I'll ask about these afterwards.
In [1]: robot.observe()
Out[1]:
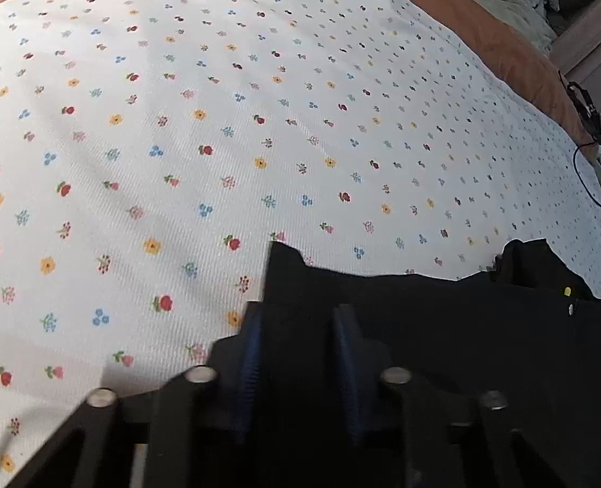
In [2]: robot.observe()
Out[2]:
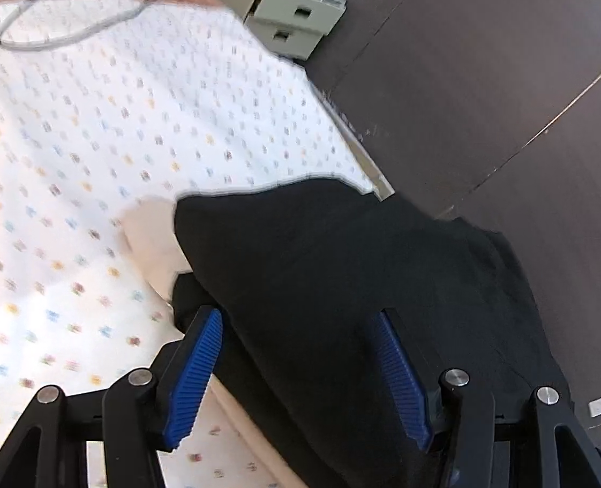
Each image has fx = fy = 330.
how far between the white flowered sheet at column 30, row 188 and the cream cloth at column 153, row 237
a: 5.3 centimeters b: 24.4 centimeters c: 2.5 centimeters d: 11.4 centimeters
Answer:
d
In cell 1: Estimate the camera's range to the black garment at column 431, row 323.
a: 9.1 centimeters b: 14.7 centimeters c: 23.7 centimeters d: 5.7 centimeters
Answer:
b
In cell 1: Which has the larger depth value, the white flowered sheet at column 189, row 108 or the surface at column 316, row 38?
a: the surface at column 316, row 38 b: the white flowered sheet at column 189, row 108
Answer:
a
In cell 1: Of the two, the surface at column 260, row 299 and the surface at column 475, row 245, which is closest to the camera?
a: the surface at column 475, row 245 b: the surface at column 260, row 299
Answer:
b
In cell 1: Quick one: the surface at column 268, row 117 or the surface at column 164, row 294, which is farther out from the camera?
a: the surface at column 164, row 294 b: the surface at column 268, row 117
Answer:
b
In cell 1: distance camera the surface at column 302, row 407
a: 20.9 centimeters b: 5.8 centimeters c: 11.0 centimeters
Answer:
c
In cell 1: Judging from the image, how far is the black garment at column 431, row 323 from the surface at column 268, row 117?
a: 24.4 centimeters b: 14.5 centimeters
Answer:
b
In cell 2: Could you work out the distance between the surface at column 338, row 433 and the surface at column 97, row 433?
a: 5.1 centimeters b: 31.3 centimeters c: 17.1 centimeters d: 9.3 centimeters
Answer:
d
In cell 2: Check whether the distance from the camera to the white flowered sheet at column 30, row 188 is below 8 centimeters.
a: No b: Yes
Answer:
a
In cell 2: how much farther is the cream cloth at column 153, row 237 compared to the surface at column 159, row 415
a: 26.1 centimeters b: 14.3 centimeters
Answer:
b
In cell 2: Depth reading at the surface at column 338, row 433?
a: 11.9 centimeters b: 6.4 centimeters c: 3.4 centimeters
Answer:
a
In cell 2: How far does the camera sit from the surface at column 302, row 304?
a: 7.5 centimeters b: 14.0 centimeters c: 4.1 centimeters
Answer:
b
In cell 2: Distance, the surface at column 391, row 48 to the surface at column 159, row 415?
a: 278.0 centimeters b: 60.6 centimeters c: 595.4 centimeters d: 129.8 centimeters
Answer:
d
